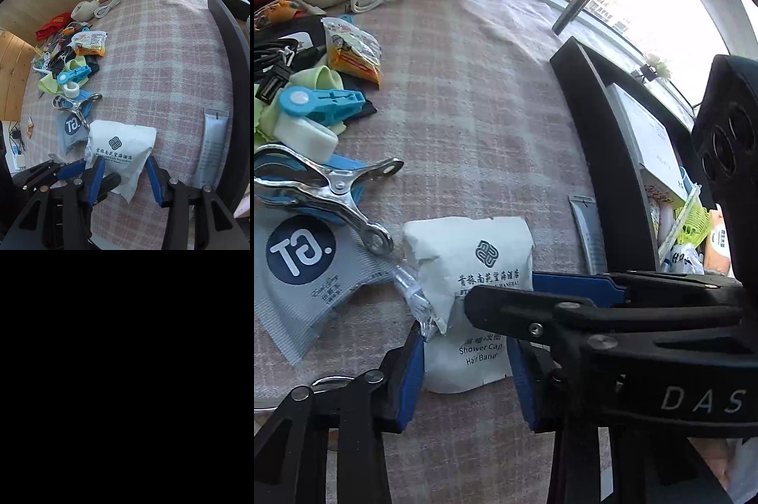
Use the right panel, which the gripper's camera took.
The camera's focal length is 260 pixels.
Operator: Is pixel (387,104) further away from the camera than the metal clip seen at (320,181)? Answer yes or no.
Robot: Yes.
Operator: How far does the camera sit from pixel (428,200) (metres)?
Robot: Depth: 0.124 m.
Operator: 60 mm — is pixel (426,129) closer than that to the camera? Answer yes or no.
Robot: No.
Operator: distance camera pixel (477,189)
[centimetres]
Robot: 13.9 cm, roughly.
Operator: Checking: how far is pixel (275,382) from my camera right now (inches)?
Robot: Depth: 2.6 in.
